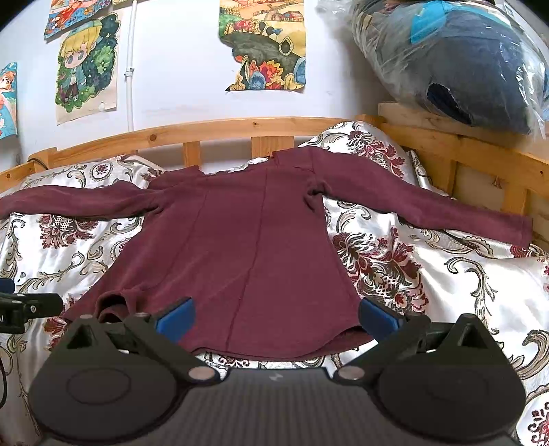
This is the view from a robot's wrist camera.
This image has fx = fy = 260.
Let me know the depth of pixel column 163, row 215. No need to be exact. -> About 45 centimeters.
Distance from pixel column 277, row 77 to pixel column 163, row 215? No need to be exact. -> About 51 centimeters.
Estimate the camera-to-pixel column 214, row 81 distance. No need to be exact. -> About 61 centimeters.
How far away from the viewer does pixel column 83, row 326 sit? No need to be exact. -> About 7 centimeters.
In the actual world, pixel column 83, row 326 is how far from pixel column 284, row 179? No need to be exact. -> About 46 centimeters.
